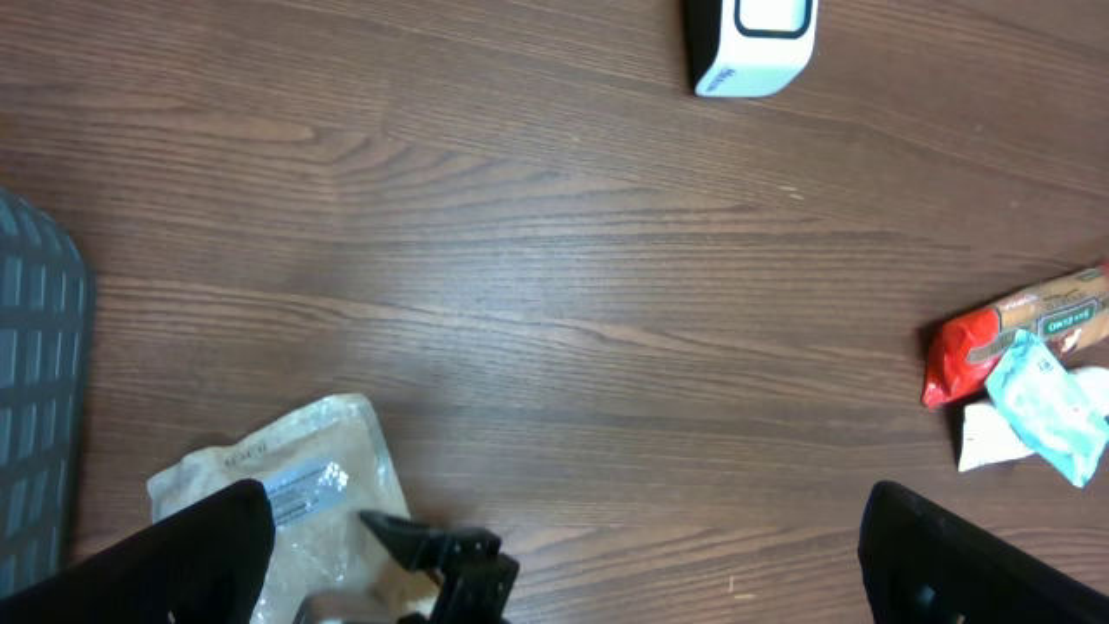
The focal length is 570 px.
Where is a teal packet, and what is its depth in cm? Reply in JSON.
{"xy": [1045, 406], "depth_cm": 52.3}
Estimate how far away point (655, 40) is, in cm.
49.3
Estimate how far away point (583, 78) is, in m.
0.472
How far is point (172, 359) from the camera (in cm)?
37.5
